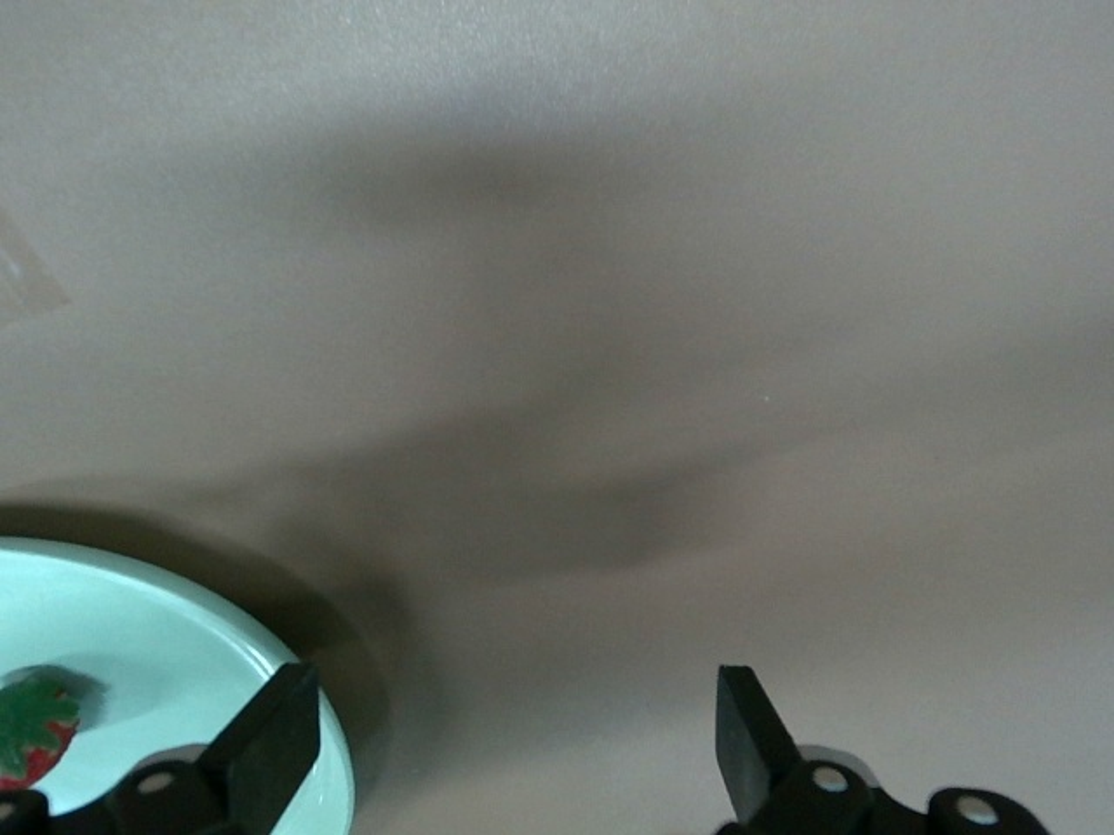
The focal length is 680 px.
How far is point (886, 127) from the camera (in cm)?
18.3
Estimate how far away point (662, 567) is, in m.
0.237
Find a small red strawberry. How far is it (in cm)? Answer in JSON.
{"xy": [40, 721], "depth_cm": 20.8}
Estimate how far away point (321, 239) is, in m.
0.179
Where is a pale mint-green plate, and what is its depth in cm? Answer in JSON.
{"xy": [180, 660], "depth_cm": 22.5}
